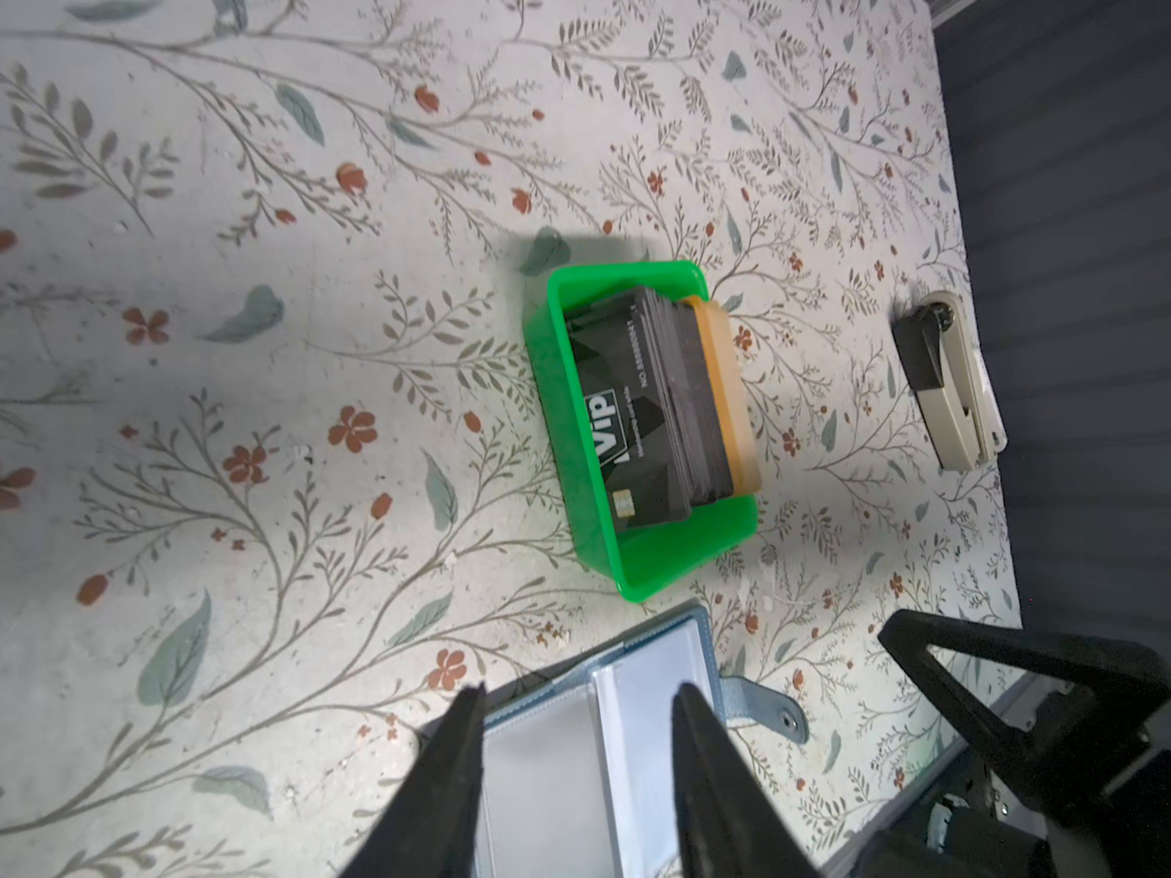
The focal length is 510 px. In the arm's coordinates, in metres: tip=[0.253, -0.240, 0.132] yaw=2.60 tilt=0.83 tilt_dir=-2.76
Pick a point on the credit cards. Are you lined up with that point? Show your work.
Credit cards: at (658, 410)
Spot straight below the gripper: (391, 616)
Error right in the picture ~ 0.093 m
Error up in the picture ~ 0.076 m
Picture right, in the arm's axes = (cos(yaw), sin(yaw)) = (cos(2.60), sin(2.60)) = (-0.857, 0.516)
Picture up, in the arm's axes = (-sin(yaw), cos(yaw)) = (-0.516, -0.857)
Move = error right * picture right + error up * picture up = 0.093 * (-0.857, 0.516) + 0.076 * (-0.516, -0.857) = (-0.119, -0.017) m
New position = tip + move = (0.253, -0.240) + (-0.119, -0.017) = (0.134, -0.257) m
Distance to move = sqrt((-0.119)**2 + (-0.017)**2) = 0.120 m
Lined up (within 0.02 m)? 0.120 >= 0.02, so no
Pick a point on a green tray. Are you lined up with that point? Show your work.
Green tray: at (555, 410)
Spot straight below the gripper: (391, 616)
Error right in the picture ~ 0.060 m
Error up in the picture ~ 0.077 m
Picture right, in the arm's axes = (cos(yaw), sin(yaw)) = (cos(2.60), sin(2.60)) = (-0.857, 0.516)
Picture up, in the arm's axes = (-sin(yaw), cos(yaw)) = (-0.516, -0.857)
Move = error right * picture right + error up * picture up = 0.060 * (-0.857, 0.516) + 0.077 * (-0.516, -0.857) = (-0.091, -0.035) m
New position = tip + move = (0.253, -0.240) + (-0.091, -0.035) = (0.162, -0.275) m
Distance to move = sqrt((-0.091)**2 + (-0.035)**2) = 0.097 m
Lined up (within 0.02 m)? 0.097 >= 0.02, so no
